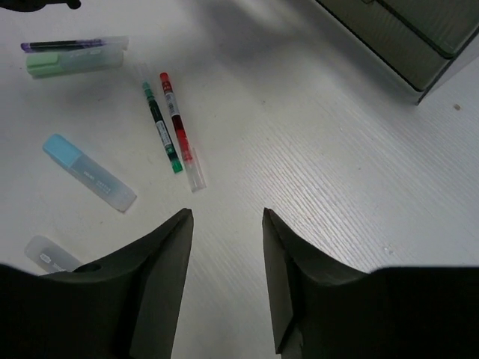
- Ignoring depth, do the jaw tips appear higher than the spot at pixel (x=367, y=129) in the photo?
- No.
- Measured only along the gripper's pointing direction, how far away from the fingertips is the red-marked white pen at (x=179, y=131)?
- The red-marked white pen at (x=179, y=131) is 14.9cm ahead.
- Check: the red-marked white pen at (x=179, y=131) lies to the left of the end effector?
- Yes.
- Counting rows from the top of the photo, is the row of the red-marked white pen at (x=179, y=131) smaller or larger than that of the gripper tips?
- The row number is smaller for the red-marked white pen at (x=179, y=131).
